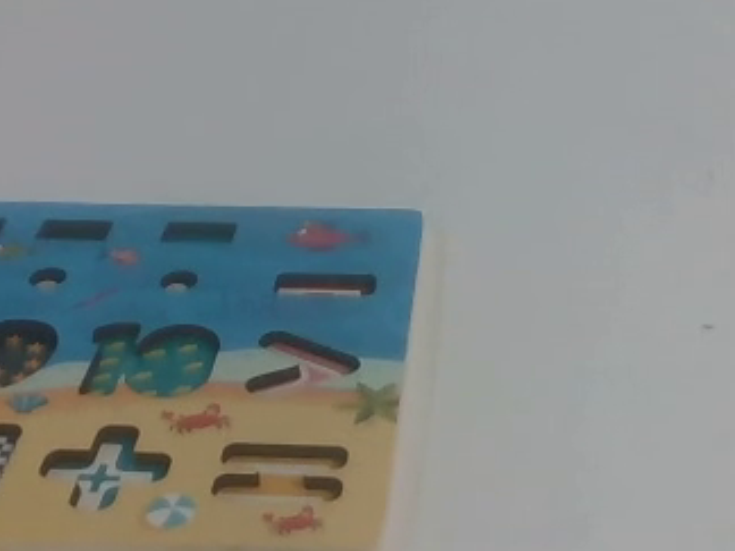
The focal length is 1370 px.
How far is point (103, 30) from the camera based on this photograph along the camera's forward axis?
67.1 centimetres

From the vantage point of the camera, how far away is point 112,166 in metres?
0.546

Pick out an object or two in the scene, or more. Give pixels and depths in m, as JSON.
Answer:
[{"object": "board", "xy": [366, 450], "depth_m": 0.387}]

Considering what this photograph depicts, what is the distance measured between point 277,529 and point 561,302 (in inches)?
5.51

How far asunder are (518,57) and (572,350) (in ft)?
0.750

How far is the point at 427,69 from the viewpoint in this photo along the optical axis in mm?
617

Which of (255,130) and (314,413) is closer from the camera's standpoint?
(314,413)

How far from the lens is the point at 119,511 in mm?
368

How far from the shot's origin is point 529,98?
23.16 inches

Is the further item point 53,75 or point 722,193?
point 53,75

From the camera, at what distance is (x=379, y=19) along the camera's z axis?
0.668 m

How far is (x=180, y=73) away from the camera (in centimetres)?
62.1

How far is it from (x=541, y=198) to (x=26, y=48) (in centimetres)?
27.5

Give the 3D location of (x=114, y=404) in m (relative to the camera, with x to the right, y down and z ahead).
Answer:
(-0.076, 0.039, 0.408)

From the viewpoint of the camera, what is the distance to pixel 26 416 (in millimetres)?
405

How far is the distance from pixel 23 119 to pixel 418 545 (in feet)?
1.022

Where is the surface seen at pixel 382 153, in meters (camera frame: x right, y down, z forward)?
(0.006, -0.049, 0.551)

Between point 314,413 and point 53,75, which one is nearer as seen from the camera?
point 314,413
